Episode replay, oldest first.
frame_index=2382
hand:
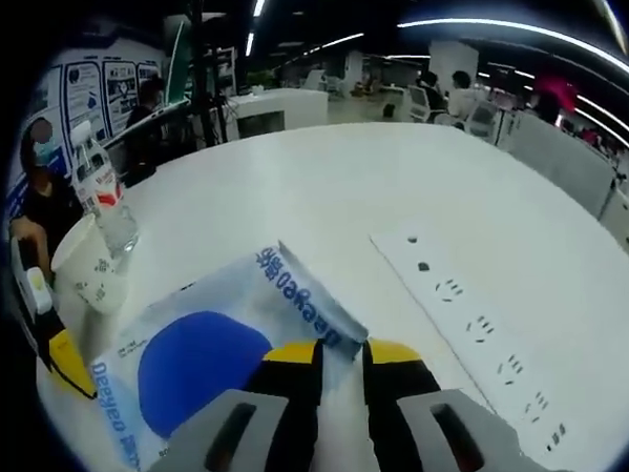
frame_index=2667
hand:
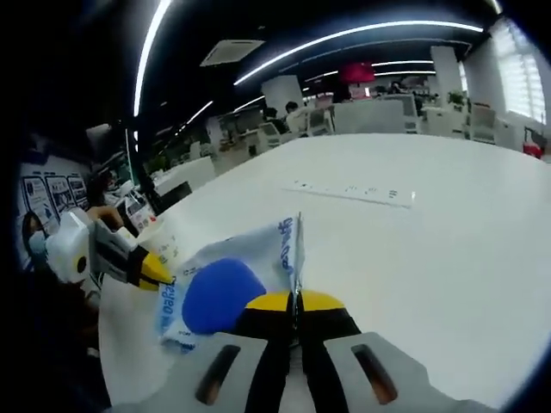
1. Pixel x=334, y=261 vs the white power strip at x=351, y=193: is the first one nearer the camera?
yes
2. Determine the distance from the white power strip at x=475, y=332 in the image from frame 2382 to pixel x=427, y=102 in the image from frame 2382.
approximately 3.100m
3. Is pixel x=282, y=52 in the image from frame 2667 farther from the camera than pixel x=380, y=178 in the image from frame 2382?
yes
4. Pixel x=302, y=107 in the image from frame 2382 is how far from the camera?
approximately 1.646m
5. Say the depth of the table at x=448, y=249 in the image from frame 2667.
approximately 0.161m
